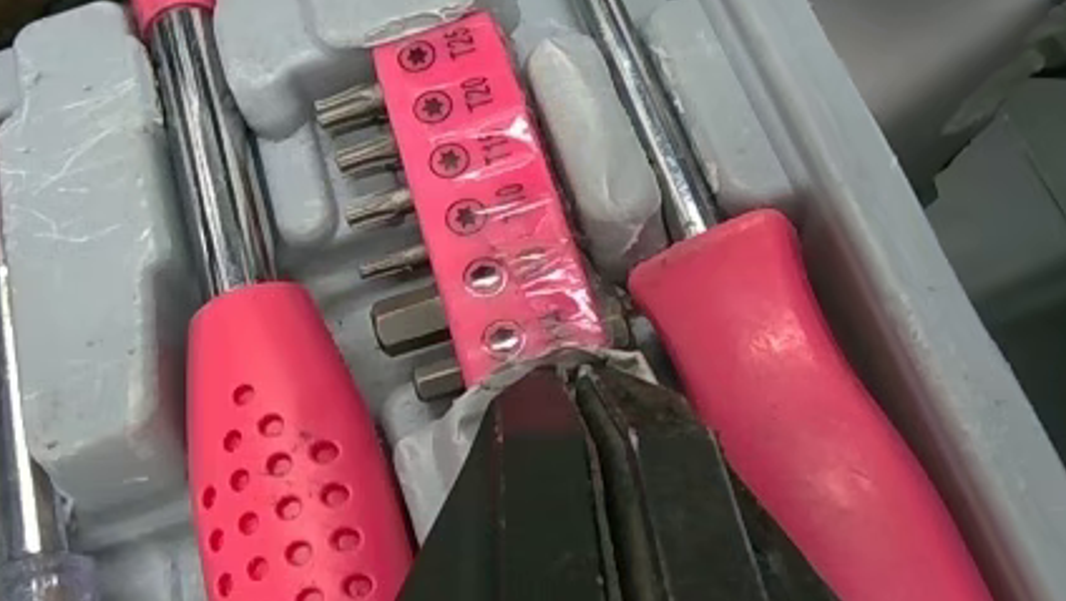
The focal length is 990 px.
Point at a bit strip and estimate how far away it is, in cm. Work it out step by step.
Position in the image: (478, 197)
Opposite edges: (418, 215), (552, 174)
Size in the image = √((552 - 418)² + (215 - 174)²) = 140 px
Physical size ≈ 1.6 cm
Distance from the camera = focal length × physical size / size in the image = 990 × 1.6 / 140 = 11.3 cm
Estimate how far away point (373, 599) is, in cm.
10.0
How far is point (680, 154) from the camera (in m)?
0.120
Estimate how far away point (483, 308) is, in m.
0.110
